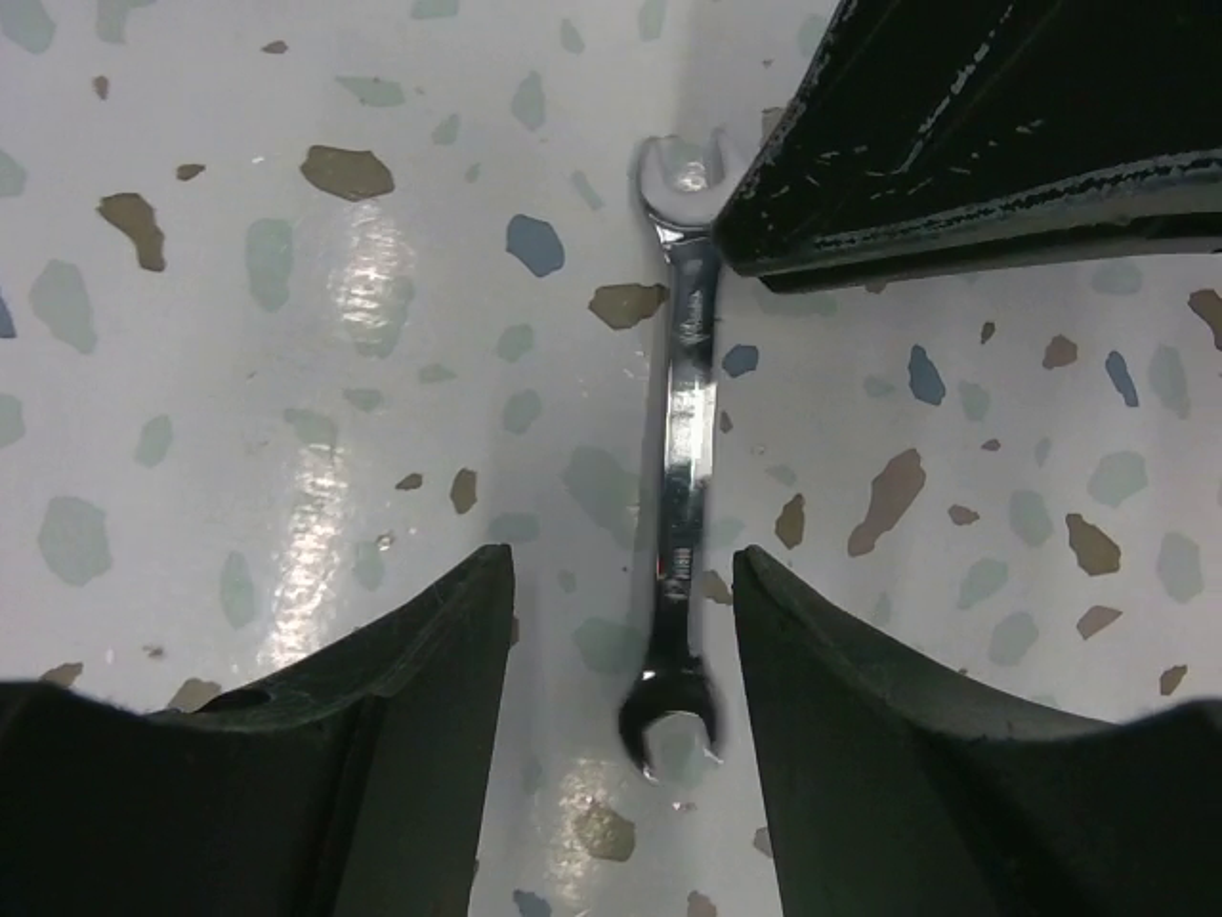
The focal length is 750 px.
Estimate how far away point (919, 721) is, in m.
0.063
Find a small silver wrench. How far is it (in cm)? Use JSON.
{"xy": [673, 682], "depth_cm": 17.9}
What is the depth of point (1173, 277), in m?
0.204
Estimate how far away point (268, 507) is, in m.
0.168
